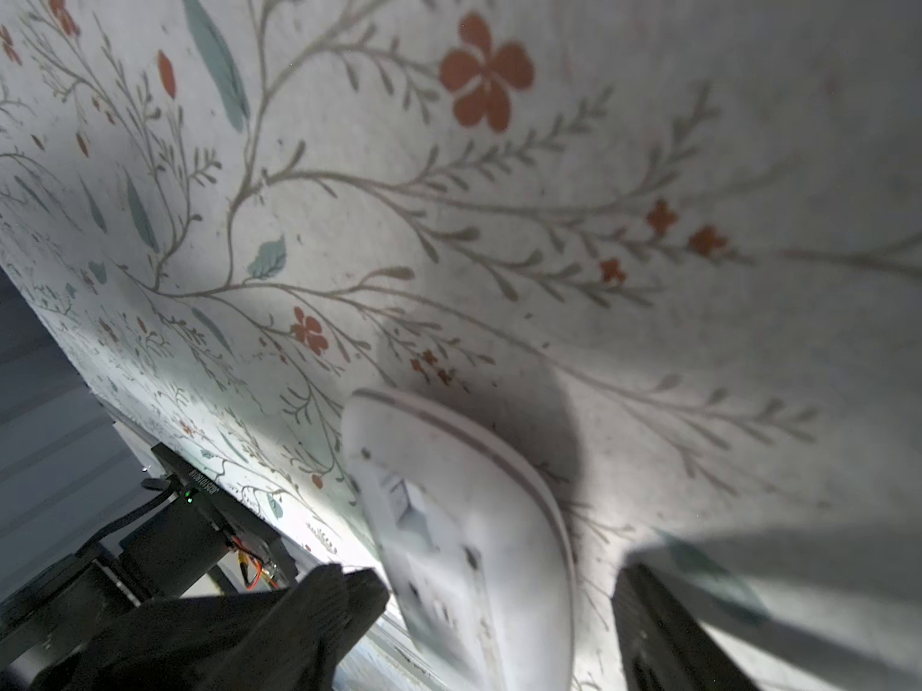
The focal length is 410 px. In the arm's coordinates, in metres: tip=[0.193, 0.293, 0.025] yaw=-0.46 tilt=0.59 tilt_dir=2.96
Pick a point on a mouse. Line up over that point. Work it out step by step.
Mouse: at (486, 552)
Where the gripper would land: (486, 586)
Offset right in the image ≈ 0.001 m
Offset up in the image ≈ 0.017 m
Image right, in the arm's axes = (cos(yaw), sin(yaw)) = (cos(-0.46), sin(-0.46)) = (0.896, -0.444)
Image up, in the arm's axes = (-sin(yaw), cos(yaw)) = (0.444, 0.896)
Move = offset right * image right + offset up * image up = 0.001 * (0.896, -0.444) + 0.017 * (0.444, 0.896) = (0.008, 0.015) m
Goal = tip + move = (0.193, 0.293) + (0.008, 0.015) = (0.201, 0.308) m
Distance to move = sqrt(0.008^2 + 0.015^2) = 0.017 m
Lined up before moving (within 0.02 m)? 0.017 < 0.02, so yes
